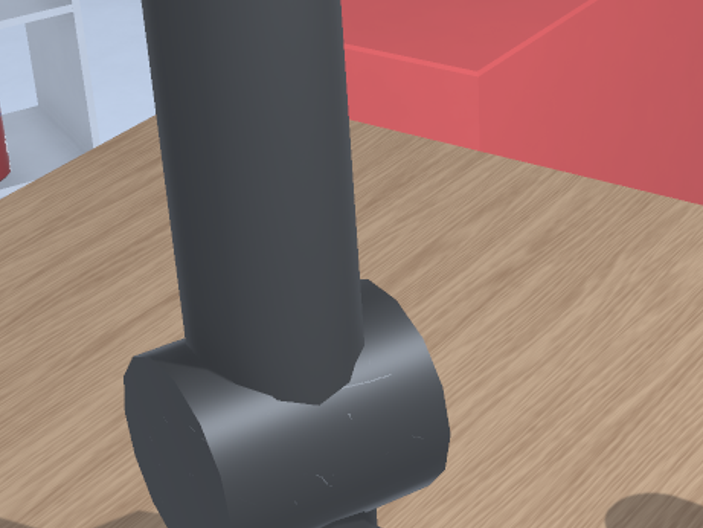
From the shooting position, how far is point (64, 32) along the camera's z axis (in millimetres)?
2141

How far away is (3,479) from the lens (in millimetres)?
752

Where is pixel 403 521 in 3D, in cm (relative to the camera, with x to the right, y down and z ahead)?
(2.2, 10.9, 71.1)

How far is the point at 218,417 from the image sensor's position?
53.4cm

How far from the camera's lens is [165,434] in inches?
22.19

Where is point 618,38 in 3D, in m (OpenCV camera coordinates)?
(0.322, -0.271, 2.063)

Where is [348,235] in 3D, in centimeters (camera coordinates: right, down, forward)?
(-0.1, -0.9, 53.6)

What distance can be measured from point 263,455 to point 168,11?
145 mm

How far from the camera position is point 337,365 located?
548mm

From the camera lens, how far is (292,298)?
1.731 ft

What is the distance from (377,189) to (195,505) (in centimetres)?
45.0

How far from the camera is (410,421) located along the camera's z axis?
1.849 feet

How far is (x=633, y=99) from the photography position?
2140 mm

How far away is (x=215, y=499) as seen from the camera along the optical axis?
21.27 inches
